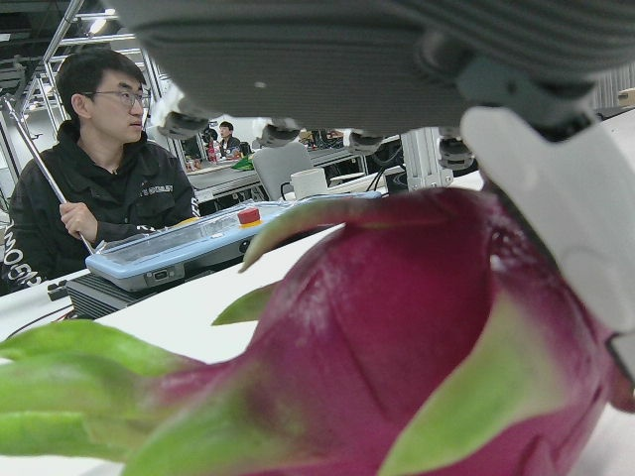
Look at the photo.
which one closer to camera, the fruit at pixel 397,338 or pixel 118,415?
Of the fruit at pixel 397,338 and pixel 118,415, the one in front from the camera's view is the fruit at pixel 397,338.
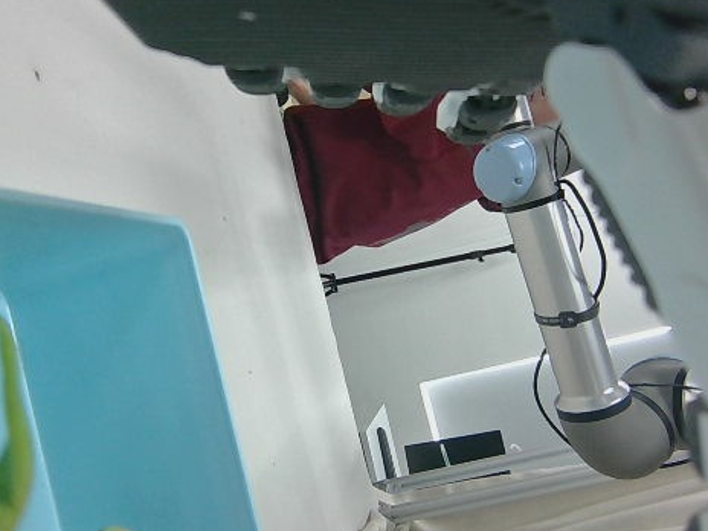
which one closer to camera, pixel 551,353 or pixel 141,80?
Of pixel 551,353 and pixel 141,80, the one in front from the camera's view is pixel 141,80.
